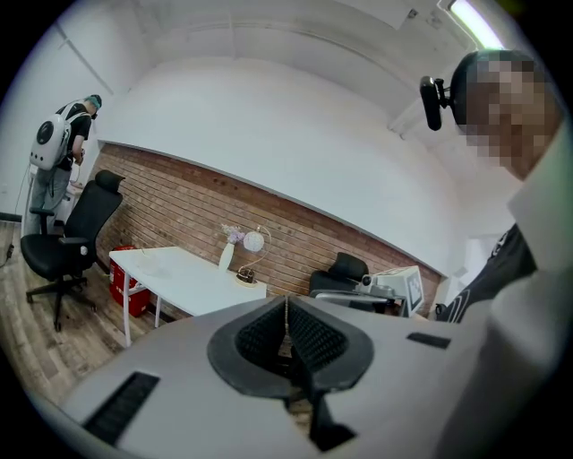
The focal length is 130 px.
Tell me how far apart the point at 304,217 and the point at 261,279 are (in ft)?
2.019

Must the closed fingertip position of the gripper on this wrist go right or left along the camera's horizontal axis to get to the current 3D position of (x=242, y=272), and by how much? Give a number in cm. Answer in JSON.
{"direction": "left", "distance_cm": 32.7}

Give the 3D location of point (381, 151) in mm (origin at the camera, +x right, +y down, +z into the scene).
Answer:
(996, -815, 1132)

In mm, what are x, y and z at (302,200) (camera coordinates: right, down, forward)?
(113, -209, 979)

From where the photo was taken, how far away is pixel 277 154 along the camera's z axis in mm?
969

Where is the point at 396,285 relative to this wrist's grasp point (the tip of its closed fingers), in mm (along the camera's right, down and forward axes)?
(158, 33, 54)

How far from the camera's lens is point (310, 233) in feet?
3.660

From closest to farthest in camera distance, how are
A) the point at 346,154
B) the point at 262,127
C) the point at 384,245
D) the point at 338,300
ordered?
the point at 338,300, the point at 262,127, the point at 346,154, the point at 384,245

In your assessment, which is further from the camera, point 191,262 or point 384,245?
point 384,245

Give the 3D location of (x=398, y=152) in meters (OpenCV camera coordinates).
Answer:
(1.298, -0.880, 1.179)

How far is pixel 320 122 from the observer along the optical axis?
1040 millimetres

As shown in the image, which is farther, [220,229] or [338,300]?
[220,229]

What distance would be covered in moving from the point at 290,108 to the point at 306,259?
1.386 metres

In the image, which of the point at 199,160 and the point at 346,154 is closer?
the point at 199,160

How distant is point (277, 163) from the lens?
3.171 ft

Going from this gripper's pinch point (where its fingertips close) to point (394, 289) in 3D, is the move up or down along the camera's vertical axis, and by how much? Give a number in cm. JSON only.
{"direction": "down", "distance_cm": 3.9}

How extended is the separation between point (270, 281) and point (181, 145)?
138.3cm

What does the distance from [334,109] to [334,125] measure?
0.795 feet

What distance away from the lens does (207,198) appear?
3.336 ft

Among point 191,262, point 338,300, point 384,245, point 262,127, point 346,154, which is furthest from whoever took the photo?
point 384,245

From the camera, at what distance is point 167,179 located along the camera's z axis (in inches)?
38.29

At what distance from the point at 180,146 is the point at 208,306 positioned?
1237mm

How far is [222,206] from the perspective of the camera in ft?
3.381

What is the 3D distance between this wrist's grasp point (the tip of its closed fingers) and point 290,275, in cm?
101.5

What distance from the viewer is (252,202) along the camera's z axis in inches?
41.98

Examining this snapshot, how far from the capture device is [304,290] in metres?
1.078

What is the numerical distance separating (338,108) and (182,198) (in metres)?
1.750
